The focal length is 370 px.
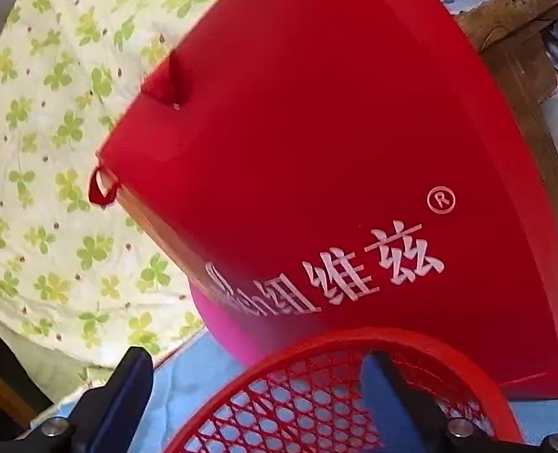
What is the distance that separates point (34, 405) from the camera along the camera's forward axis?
98.0 centimetres

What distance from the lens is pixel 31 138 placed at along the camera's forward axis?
38.43 inches

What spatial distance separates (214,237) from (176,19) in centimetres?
50.9

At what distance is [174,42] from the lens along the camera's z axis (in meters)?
0.581

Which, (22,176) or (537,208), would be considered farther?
(22,176)

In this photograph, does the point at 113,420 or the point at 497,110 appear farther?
the point at 497,110

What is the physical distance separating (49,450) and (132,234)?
104.7cm

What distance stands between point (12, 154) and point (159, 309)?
72.1 centimetres

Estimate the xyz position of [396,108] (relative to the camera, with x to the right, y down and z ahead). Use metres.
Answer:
(0.048, -0.049, 0.142)

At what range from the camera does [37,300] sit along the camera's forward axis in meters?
0.994

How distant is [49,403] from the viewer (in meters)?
1.062

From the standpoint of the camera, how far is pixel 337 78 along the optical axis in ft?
0.468

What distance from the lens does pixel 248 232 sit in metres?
0.213

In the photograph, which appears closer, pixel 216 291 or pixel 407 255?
pixel 407 255

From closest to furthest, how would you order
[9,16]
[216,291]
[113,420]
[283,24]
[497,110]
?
[113,420] → [283,24] → [497,110] → [216,291] → [9,16]

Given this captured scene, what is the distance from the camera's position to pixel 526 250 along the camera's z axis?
0.152m

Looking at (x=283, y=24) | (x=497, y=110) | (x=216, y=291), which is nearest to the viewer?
(x=283, y=24)

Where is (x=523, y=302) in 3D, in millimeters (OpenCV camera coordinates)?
(133, 38, 167)

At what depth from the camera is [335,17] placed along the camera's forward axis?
0.420 feet

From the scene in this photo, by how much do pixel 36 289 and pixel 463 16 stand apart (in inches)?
49.55

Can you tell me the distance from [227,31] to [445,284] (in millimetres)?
162

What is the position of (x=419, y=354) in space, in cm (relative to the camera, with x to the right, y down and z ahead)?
(7.4, 6.5, 17.6)

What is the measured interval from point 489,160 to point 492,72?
307 millimetres
